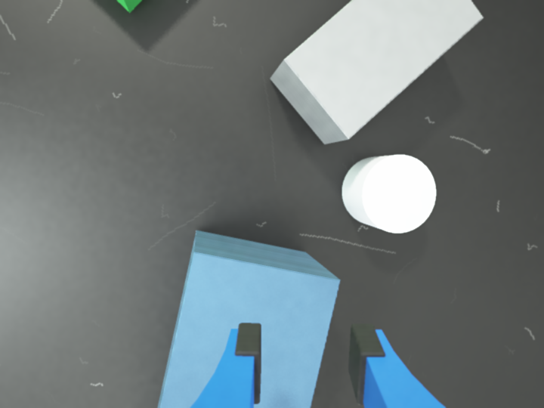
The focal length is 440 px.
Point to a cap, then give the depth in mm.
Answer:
(389, 193), 208 mm

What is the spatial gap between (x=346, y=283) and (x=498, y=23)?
0.167m

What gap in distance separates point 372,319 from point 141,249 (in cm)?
13.2

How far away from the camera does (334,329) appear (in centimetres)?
24.1

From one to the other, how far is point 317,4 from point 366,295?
158mm

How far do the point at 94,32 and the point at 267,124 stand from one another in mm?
94

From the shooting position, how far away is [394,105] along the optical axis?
0.237 metres

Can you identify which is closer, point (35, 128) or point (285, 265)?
point (285, 265)

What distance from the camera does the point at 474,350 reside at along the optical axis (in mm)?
256

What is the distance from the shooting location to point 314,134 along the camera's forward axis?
0.231 meters

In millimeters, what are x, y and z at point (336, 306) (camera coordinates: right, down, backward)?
(36, 56, -241)

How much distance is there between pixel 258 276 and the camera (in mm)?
170

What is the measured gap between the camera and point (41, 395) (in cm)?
22.0

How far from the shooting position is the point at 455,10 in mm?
196

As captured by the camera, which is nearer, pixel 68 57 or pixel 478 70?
pixel 68 57

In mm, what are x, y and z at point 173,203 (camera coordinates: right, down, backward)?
(-50, 0, -222)

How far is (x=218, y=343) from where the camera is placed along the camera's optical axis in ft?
0.556

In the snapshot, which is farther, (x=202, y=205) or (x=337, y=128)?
(x=202, y=205)

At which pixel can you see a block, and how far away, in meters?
[251,295], 0.170 meters
